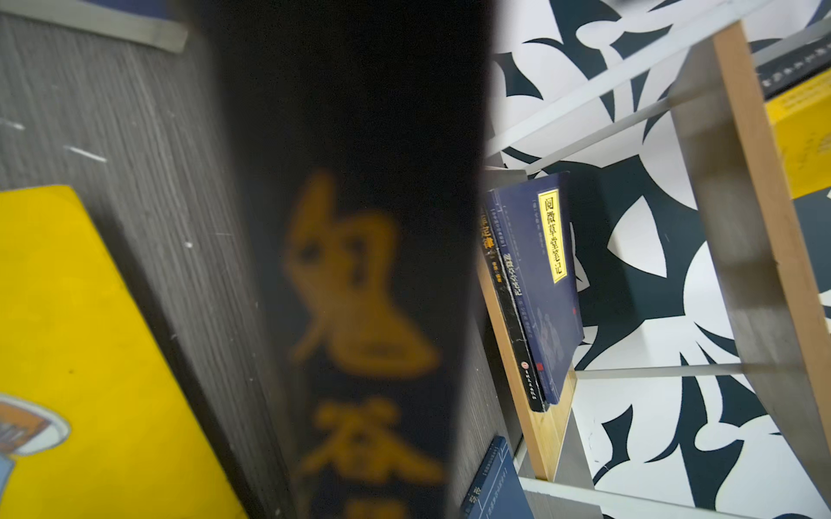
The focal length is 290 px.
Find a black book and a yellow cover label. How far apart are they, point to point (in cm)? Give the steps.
Black book: at (538, 404), depth ≈ 25.8 cm
Yellow cover label: at (549, 199), depth ≈ 30.9 cm
Offset across the image ≈ 18.5 cm
Depth offset = 30.9 - 25.8 = 5.1 cm
Total distance = √(offset across the image² + depth offset²) = √(18.5² + 5.1²) = 19.2 cm
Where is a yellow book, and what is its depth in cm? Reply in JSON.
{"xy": [105, 449], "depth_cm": 8.4}
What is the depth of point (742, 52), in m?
0.155
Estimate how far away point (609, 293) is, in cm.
47.6
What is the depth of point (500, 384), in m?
0.321
